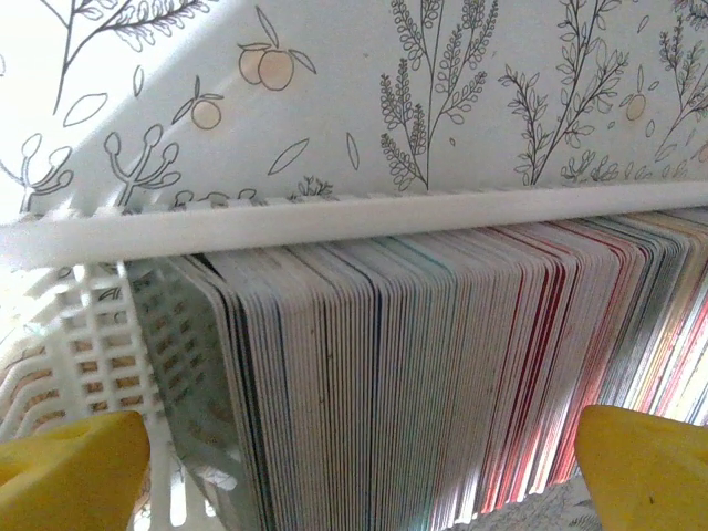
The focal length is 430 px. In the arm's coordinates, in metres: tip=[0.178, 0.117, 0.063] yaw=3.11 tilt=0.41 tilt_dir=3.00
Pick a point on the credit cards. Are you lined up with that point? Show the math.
Credit cards: pixel (420, 376)
Spot straight below the gripper: (362, 429)
Error right in the image ≈ 0.013 m
Error up in the image ≈ 0.013 m
Image right, in the arm's axes = (cos(yaw), sin(yaw)) = (cos(3.11), sin(3.11)) = (-1.000, 0.032)
Image up, in the arm's axes = (-sin(yaw), cos(yaw)) = (-0.032, -1.000)
Move = error right × image right + error up × image up = 0.013 × (-1.000, 0.032) + 0.013 × (-0.032, -1.000) = (-0.013, -0.013) m
Goal = tip + move = (0.178, 0.117) + (-0.013, -0.013) = (0.165, 0.104) m
Distance to move = √((-0.013)² + (-0.013)²) = 0.018 m
Lined up (within 0.02 m)? 0.018 < 0.02, so yes
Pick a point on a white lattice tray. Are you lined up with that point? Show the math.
White lattice tray: pixel (89, 343)
Spot straight below the gripper: (362, 429)
Error right in the image ≈ -0.054 m
Error up in the image ≈ 0.009 m
Image right, in the arm's axes = (cos(yaw), sin(yaw)) = (cos(3.11), sin(3.11)) = (-1.000, 0.032)
Image up, in the arm's axes = (-sin(yaw), cos(yaw)) = (-0.032, -1.000)
Move = error right × image right + error up × image up = -0.054 × (-1.000, 0.032) + 0.009 × (-0.032, -1.000) = (0.054, -0.011) m
Goal = tip + move = (0.178, 0.117) + (0.054, -0.011) = (0.232, 0.106) m
Distance to move = √(0.054² + (-0.011)²) = 0.055 m
Lined up (within 0.02 m)? 0.055 ≥ 0.02, so no
